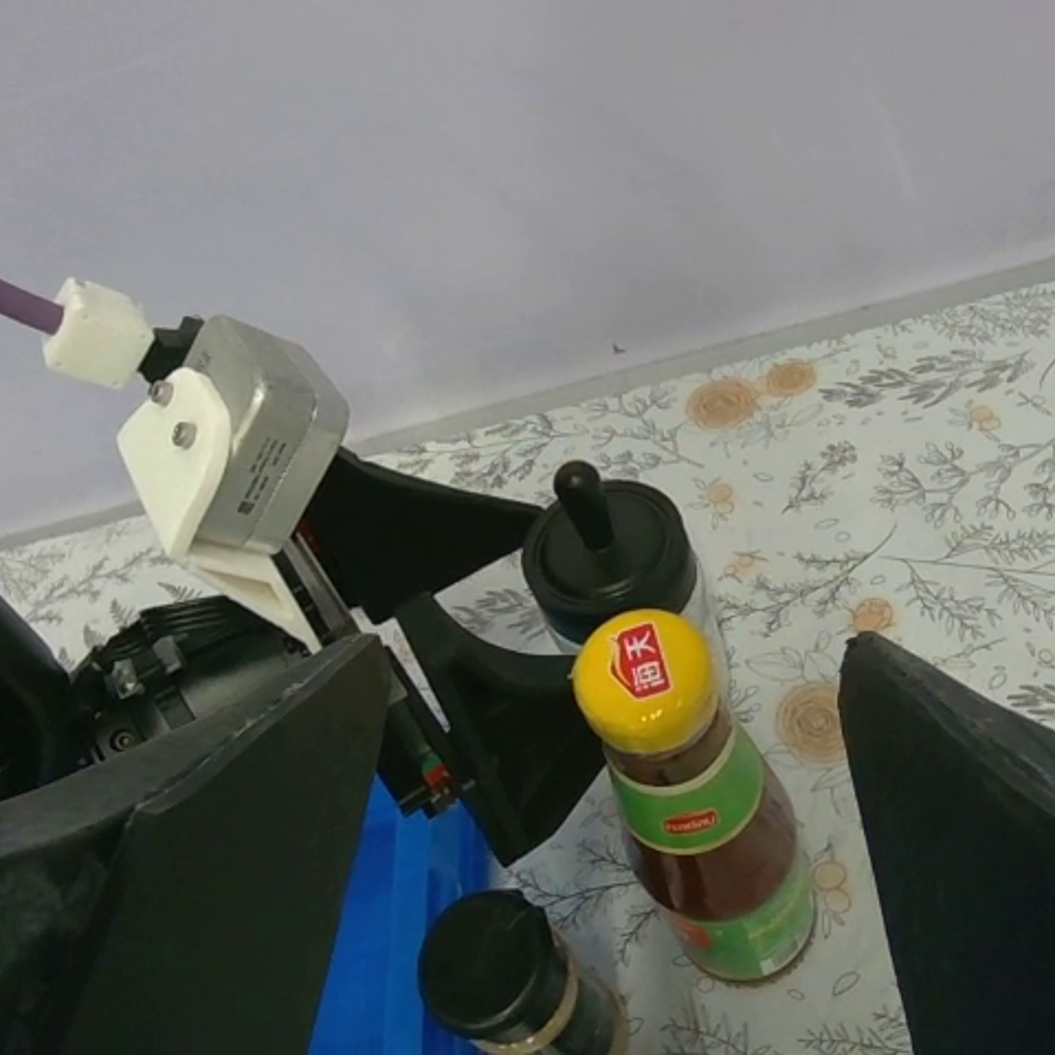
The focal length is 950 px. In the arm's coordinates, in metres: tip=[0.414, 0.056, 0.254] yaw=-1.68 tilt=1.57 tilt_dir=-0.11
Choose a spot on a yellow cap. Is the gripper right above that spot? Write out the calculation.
Yellow cap: at (647, 664)
Going straight down, the gripper lands at: (788, 1028)
Offset right in the image ≈ -0.007 m
Offset up in the image ≈ 0.035 m
Image right, in the arm's axes = (cos(yaw), sin(yaw)) = (cos(-1.68), sin(-1.68)) = (-0.109, -0.994)
Image up, in the arm's axes = (-sin(yaw), cos(yaw)) = (0.994, -0.109)
Move = offset right × image right + offset up × image up = -0.007 × (-0.109, -0.994) + 0.035 × (0.994, -0.109) = (0.036, 0.003) m
Goal = tip + move = (0.414, 0.056) + (0.036, 0.003) = (0.450, 0.059) m
Length of the move = √(0.036² + 0.003²) = 0.036 m
Lined up (within 0.02 m)? 0.036 ≥ 0.02, so no
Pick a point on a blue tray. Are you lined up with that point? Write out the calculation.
Blue tray: at (427, 862)
Going straight down, the gripper lands at: (788, 1028)
Offset right in the image ≈ -0.106 m
Offset up in the image ≈ 0.038 m
Image right, in the arm's axes = (cos(yaw), sin(yaw)) = (cos(-1.68), sin(-1.68)) = (-0.109, -0.994)
Image up, in the arm's axes = (-sin(yaw), cos(yaw)) = (0.994, -0.109)
Move = offset right × image right + offset up × image up = -0.106 × (-0.109, -0.994) + 0.038 × (0.994, -0.109) = (0.049, 0.101) m
Goal = tip + move = (0.414, 0.056) + (0.049, 0.101) = (0.463, 0.157) m
Length of the move = √(0.049² + 0.101²) = 0.112 m
Lined up (within 0.02 m)? 0.112 ≥ 0.02, so no
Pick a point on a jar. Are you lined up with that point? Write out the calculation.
Jar: at (711, 825)
Going straight down, the gripper lands at: (788, 1028)
Offset right in the image ≈ -0.002 m
Offset up in the image ≈ 0.019 m
Image right, in the arm's axes = (cos(yaw), sin(yaw)) = (cos(-1.68), sin(-1.68)) = (-0.109, -0.994)
Image up, in the arm's axes = (-sin(yaw), cos(yaw)) = (0.994, -0.109)
Move = offset right × image right + offset up × image up = -0.002 × (-0.109, -0.994) + 0.019 × (0.994, -0.109) = (0.019, 0.000) m
Goal = tip + move = (0.414, 0.056) + (0.019, 0.000) = (0.433, 0.056) m
Length of the move = √(0.019² + 0.000²) = 0.019 m
Lined up (within 0.02 m)? 0.019 < 0.02, so yes
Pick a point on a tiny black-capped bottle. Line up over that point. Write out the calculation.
Tiny black-capped bottle: at (607, 554)
Going straight down, the gripper lands at: (788, 1028)
Offset right in the image ≈ -0.037 m
Offset up in the image ≈ 0.133 m
Image right, in the arm's axes = (cos(yaw), sin(yaw)) = (cos(-1.68), sin(-1.68)) = (-0.109, -0.994)
Image up, in the arm's axes = (-sin(yaw), cos(yaw)) = (0.994, -0.109)
Move = offset right × image right + offset up × image up = -0.037 × (-0.109, -0.994) + 0.133 × (0.994, -0.109) = (0.136, 0.022) m
Goal = tip + move = (0.414, 0.056) + (0.136, 0.022) = (0.550, 0.078) m
Length of the move = √(0.136² + 0.022²) = 0.138 m
Lined up already (within 0.02 m)? 0.138 ≥ 0.02, so no
